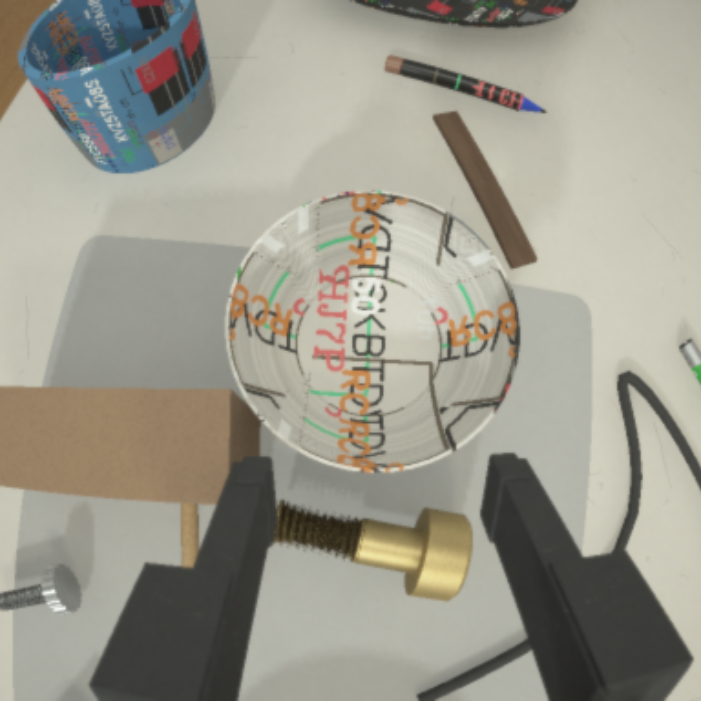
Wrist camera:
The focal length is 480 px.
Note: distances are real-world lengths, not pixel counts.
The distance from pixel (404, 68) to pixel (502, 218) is 118 millimetres.
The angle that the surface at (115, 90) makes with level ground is 90 degrees.
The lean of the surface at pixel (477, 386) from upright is 34 degrees.
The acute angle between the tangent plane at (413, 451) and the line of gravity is 30 degrees.
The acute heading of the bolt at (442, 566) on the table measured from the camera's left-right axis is 13 degrees.
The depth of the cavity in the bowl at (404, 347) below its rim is 36 millimetres.
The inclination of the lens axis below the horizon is 75 degrees.
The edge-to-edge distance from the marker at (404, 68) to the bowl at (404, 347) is 126 millimetres.
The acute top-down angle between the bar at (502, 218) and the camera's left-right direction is 71 degrees.
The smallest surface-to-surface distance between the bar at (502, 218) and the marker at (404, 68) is 19 millimetres.
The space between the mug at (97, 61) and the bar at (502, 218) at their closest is 133 millimetres.
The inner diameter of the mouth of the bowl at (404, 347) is 115 millimetres.
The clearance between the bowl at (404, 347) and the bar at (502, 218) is 45 millimetres.
